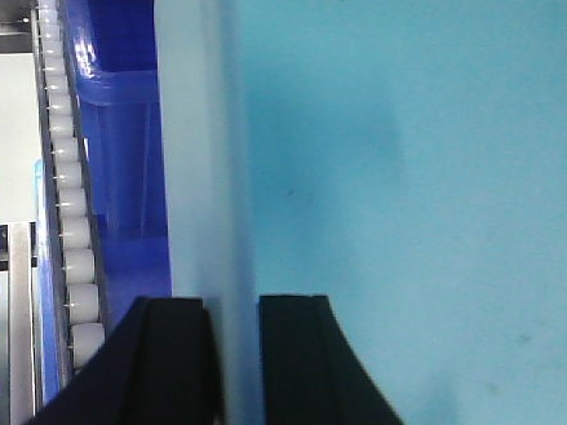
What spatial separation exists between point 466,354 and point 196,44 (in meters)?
0.138

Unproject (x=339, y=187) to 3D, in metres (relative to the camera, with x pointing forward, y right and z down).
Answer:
(0.207, 0.018, -0.008)

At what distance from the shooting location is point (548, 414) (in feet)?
0.698

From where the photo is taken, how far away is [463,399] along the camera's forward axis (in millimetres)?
205

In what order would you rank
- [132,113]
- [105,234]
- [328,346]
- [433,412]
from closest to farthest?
[328,346]
[433,412]
[132,113]
[105,234]

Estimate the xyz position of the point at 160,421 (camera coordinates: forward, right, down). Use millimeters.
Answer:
(82, -16, 26)

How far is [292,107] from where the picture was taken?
212mm

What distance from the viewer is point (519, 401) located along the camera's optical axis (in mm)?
210

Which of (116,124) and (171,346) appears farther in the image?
(116,124)

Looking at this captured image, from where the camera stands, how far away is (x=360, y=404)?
0.084 m

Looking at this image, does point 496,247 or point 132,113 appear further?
point 132,113

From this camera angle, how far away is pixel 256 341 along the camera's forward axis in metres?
0.093

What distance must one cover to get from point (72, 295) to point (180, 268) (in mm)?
322

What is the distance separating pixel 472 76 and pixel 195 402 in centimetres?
17.0

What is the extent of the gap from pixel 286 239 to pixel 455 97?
7.6cm

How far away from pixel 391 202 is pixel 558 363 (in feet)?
0.237

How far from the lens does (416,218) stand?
21.0 centimetres

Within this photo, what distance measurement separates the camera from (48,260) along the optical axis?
1.675ft

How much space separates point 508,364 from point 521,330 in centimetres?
1.2

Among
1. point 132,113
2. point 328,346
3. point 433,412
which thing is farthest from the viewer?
point 132,113

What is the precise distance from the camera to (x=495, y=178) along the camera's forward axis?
21.8cm

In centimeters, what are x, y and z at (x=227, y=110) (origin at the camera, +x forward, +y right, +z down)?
(10.2, -0.9, -1.7)

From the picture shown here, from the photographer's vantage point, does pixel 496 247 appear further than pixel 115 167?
No
